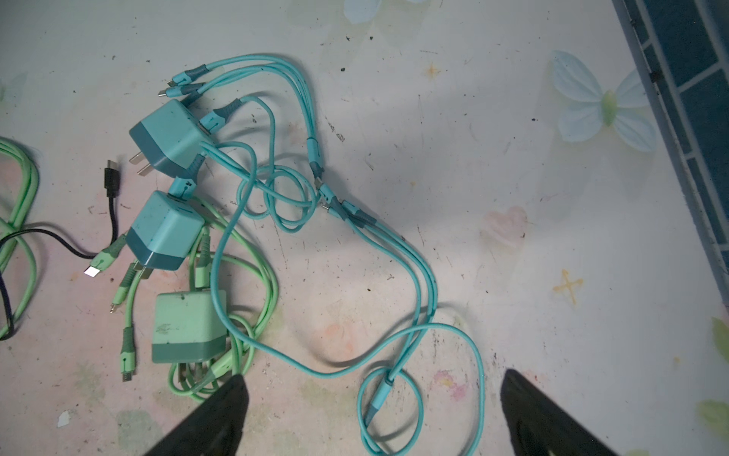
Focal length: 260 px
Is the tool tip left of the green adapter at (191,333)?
No
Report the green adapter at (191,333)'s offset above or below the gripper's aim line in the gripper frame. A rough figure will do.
Go 0.05 meters down.
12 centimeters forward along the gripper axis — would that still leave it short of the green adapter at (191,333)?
No
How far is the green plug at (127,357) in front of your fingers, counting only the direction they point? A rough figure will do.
Looks like 0.08 meters.
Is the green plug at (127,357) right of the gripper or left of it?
Easy: left.
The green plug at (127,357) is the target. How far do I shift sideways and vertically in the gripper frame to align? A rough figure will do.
Move the gripper 0.19 meters left and 0.08 meters down.
